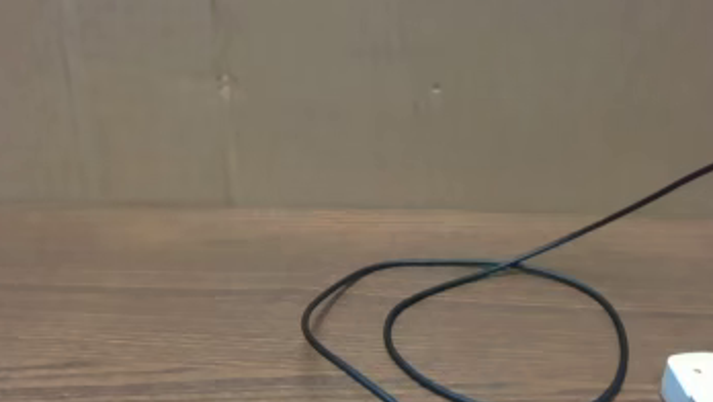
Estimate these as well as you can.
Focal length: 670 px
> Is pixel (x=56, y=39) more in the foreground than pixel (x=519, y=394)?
nope
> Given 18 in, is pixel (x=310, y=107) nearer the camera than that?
nope
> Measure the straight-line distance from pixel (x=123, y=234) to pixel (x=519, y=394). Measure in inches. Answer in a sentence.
It's about 14.9 in.
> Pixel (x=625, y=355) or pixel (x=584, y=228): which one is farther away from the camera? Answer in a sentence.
Pixel (x=584, y=228) is further away.
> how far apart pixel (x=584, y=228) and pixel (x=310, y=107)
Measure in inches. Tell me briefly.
10.3 in
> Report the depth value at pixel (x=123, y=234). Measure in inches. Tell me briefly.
23.4 in, roughly.
